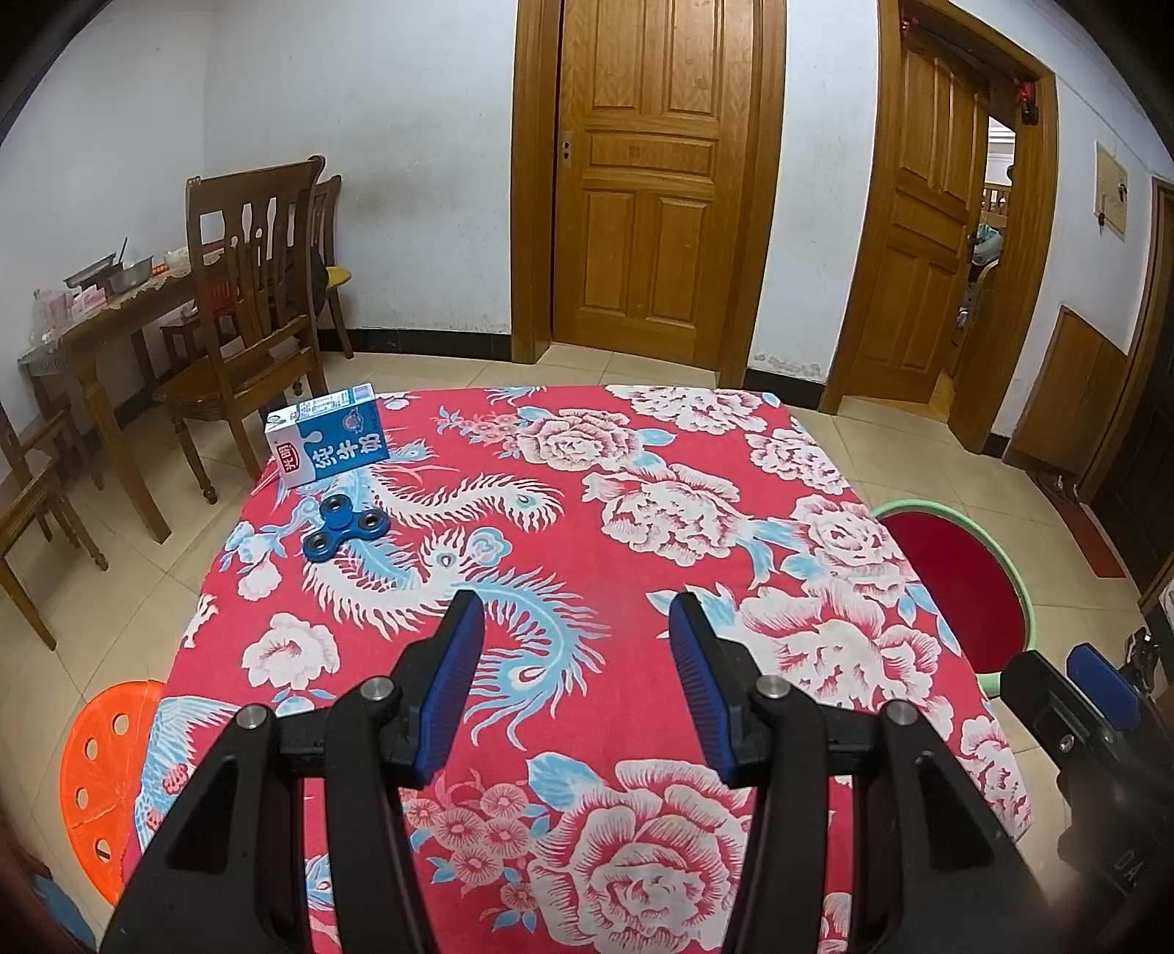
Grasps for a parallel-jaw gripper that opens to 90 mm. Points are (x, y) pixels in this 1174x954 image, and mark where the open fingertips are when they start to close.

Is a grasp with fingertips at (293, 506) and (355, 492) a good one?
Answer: No

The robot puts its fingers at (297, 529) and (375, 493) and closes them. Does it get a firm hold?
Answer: Yes

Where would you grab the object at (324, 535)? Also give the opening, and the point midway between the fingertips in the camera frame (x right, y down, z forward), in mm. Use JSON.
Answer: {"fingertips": [[291, 559], [358, 498]], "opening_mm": 80, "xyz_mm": [-204, 33, 317]}

